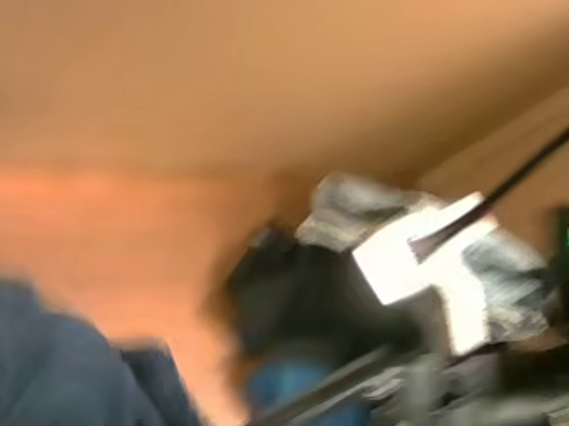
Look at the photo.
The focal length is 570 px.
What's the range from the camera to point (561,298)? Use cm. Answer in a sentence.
The estimated depth of point (561,298) from the camera is 25.0 cm.

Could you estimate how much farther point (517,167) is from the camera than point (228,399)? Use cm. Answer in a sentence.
Relative to the camera, point (517,167) is deeper than point (228,399) by 28.3 cm.

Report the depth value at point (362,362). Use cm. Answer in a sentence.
The depth at point (362,362) is 23.4 cm.

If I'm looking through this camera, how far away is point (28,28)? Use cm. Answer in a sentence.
The picture puts point (28,28) at a depth of 33.3 cm.

